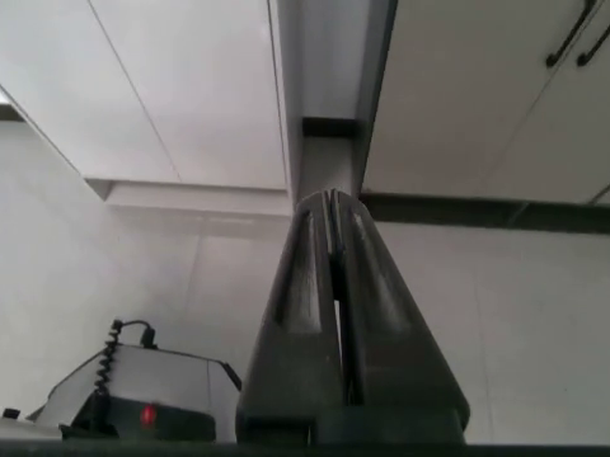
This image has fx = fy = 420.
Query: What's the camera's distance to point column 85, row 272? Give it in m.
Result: 1.151
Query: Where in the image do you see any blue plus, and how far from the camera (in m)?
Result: no blue plus visible
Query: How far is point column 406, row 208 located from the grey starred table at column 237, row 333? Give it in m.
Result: no grey starred table in this image
